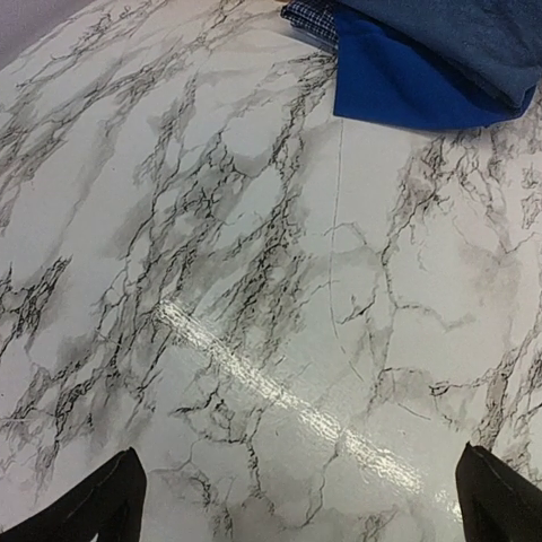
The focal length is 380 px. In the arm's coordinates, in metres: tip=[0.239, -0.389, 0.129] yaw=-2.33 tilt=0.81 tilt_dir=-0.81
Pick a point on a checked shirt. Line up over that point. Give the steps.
Checked shirt: at (307, 14)
Going straight down, the gripper lands at: (290, 449)
Gap right in the picture ≈ 0.016 m
Gap up in the picture ≈ 0.353 m
Picture right, in the arm's axes = (cos(yaw), sin(yaw)) = (cos(-2.33), sin(-2.33)) = (-0.688, -0.725)
Picture up, in the arm's axes = (-sin(yaw), cos(yaw)) = (0.725, -0.688)
Move = gap right * picture right + gap up * picture up = 0.016 * (-0.688, -0.725) + 0.353 * (0.725, -0.688) = (0.245, -0.254) m
Target = tip + move = (0.239, -0.389) + (0.245, -0.254) = (0.484, -0.643) m
Distance to move = sqrt(0.245^2 + (-0.254)^2) = 0.353 m
Lined up to begin with (within 0.02 m)? 0.353 >= 0.02, so no
